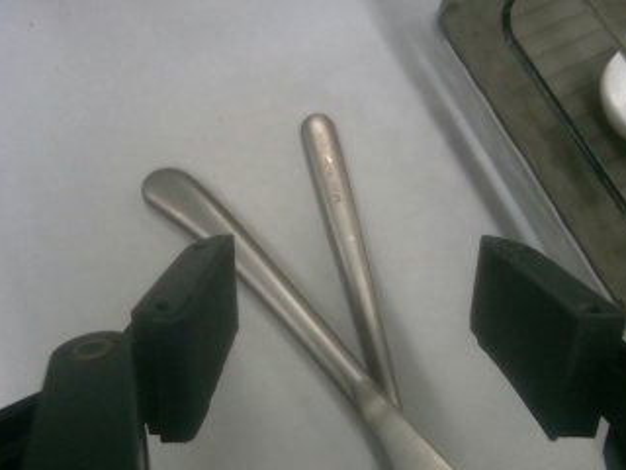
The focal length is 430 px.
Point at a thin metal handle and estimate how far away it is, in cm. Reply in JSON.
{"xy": [321, 141], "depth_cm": 16.6}
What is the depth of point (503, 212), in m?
0.161
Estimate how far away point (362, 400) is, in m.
0.141
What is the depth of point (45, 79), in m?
0.175
